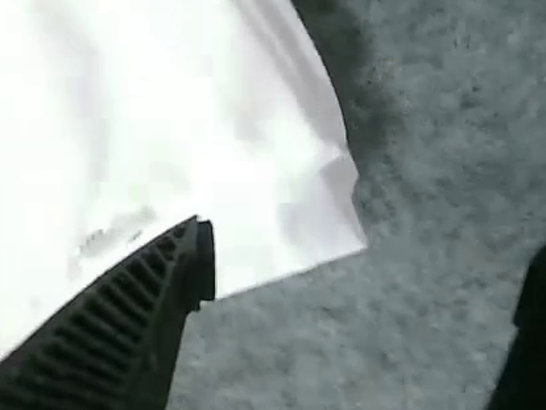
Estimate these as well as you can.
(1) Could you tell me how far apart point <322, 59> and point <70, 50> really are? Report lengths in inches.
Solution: ~2.5 in
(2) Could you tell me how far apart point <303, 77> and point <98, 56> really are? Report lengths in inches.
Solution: ~2.1 in
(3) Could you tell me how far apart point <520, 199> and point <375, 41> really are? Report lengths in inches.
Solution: ~2.4 in
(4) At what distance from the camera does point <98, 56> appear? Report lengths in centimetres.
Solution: That's 14.8 cm.
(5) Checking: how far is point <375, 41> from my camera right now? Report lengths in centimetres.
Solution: About 14.6 cm from the camera.
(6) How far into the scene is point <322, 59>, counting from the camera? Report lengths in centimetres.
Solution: Its depth is about 14.9 cm.
